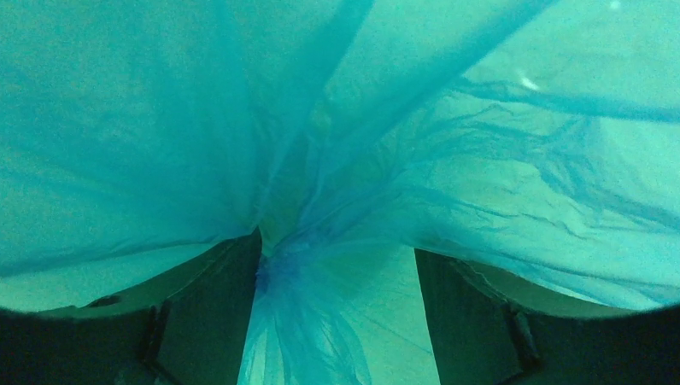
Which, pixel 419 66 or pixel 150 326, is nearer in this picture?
pixel 150 326

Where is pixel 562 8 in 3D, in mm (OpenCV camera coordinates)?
(78, -65, 128)

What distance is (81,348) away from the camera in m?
0.049

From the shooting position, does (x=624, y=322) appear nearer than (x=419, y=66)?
Yes

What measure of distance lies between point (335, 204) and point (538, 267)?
8.3cm

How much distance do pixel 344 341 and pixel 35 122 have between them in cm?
14.3

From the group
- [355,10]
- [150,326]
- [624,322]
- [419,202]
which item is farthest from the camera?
[419,202]

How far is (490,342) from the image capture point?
2.94 inches

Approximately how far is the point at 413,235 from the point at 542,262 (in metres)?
0.051

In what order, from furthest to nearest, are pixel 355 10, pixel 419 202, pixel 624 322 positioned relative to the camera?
1. pixel 419 202
2. pixel 355 10
3. pixel 624 322

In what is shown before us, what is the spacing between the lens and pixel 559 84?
0.131 metres

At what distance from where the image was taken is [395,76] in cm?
13.0

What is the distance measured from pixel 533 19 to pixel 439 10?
34mm

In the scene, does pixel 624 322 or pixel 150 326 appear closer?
pixel 624 322

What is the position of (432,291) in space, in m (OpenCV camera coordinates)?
(0.030, 0.032, 0.120)

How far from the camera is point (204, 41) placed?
0.125 m

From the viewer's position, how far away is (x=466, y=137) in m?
0.138

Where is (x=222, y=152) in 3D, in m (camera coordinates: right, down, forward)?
(-0.044, -0.015, 0.139)

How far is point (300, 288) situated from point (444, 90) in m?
0.095

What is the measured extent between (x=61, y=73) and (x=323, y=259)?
114 millimetres

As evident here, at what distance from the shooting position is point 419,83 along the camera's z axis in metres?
0.131

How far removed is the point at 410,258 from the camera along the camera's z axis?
0.149 meters

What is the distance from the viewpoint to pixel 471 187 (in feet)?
0.464
